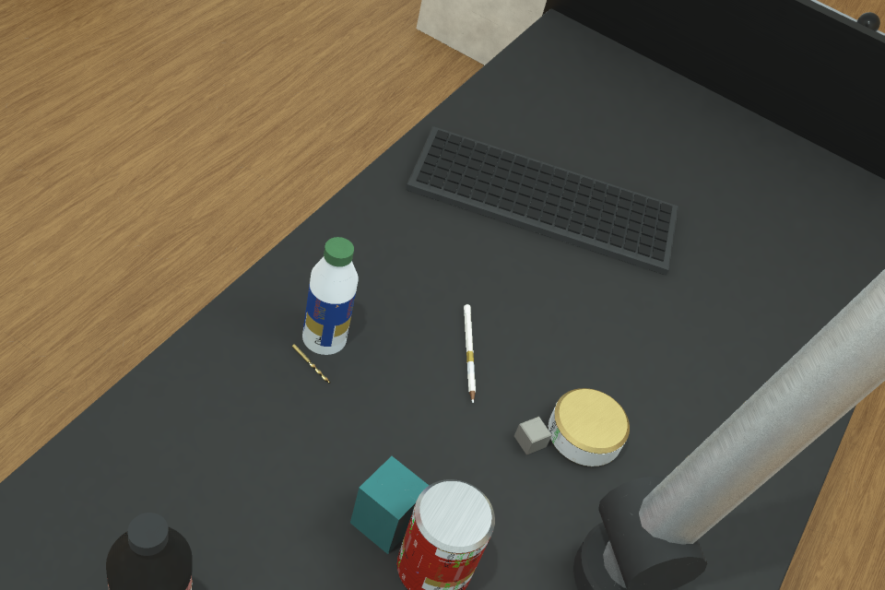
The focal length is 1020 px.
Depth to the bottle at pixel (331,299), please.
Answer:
~107.5 cm
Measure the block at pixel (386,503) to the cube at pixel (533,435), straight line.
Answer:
~20.7 cm
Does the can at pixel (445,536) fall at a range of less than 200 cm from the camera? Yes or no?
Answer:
yes
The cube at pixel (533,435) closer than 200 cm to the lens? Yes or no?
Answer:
yes
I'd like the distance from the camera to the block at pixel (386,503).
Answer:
~95.9 cm
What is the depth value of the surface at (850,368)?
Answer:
~75.6 cm
